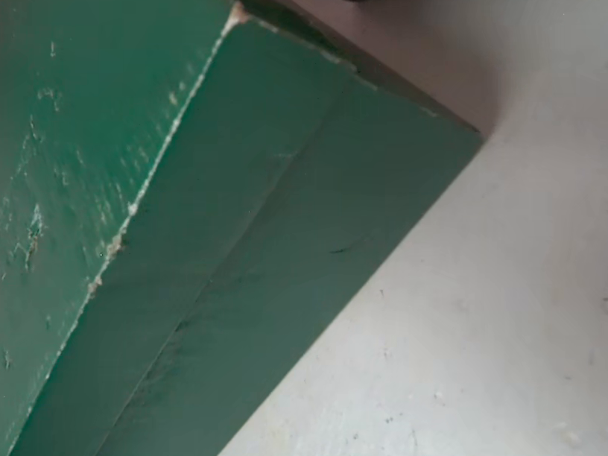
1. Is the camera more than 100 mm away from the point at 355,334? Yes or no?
yes
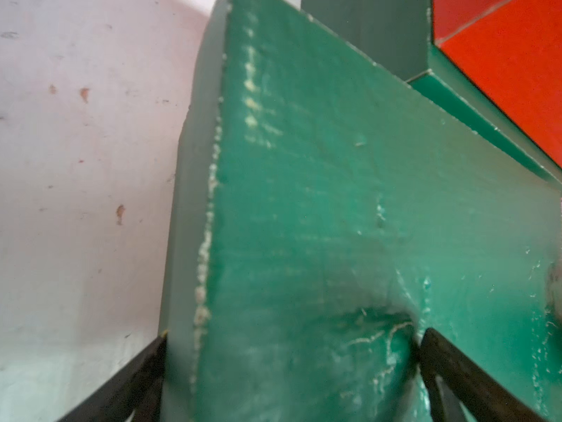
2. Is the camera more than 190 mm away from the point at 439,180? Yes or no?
no
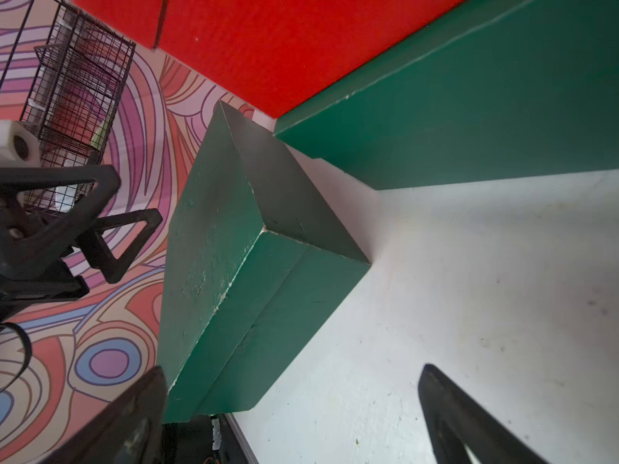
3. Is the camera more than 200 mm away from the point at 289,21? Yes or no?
no
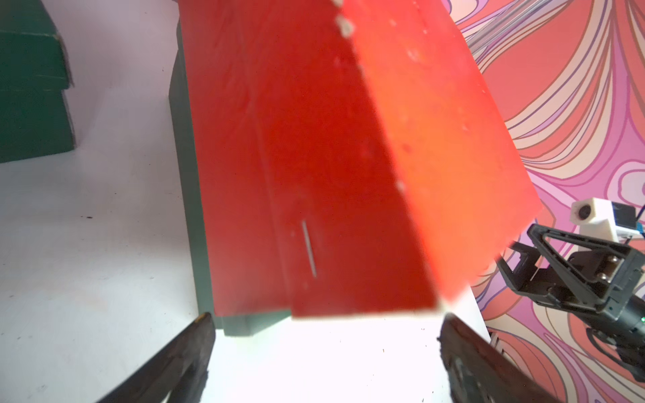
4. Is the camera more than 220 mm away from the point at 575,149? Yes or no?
yes
